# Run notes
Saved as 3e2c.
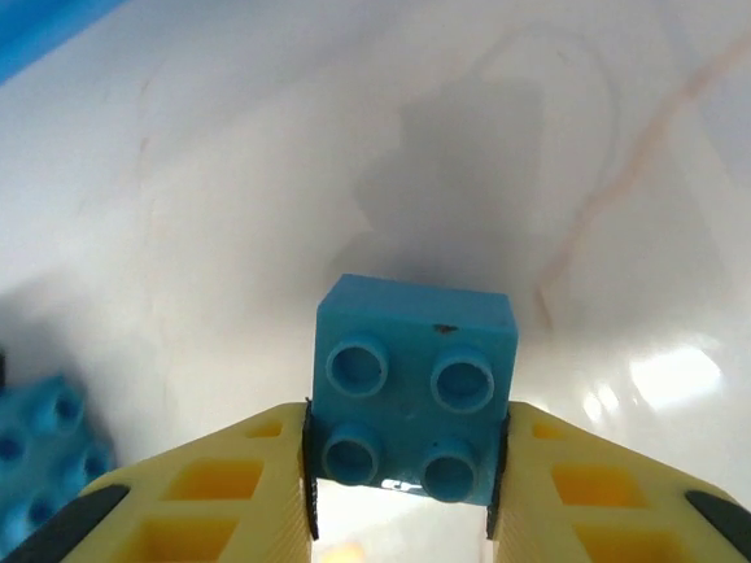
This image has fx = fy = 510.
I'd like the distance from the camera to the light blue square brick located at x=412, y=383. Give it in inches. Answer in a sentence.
The picture puts the light blue square brick located at x=412, y=383 at a depth of 3.2 inches.
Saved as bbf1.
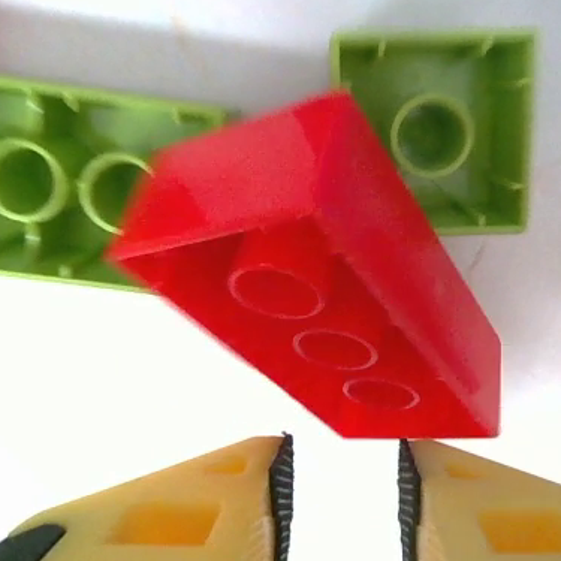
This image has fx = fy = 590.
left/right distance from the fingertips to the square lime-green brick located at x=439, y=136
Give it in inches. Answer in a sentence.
Measured left/right from the fingertips, the square lime-green brick located at x=439, y=136 sits 0.7 inches to the right.
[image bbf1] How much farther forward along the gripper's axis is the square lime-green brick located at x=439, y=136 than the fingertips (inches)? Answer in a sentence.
The along-axis distance from the fingertips to the square lime-green brick located at x=439, y=136 works out to 1.6 inches.
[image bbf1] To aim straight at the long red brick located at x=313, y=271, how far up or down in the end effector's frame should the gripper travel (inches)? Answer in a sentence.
Relative to where the jaws point in the wrist view, the long red brick located at x=313, y=271 is 1.7 inches up.
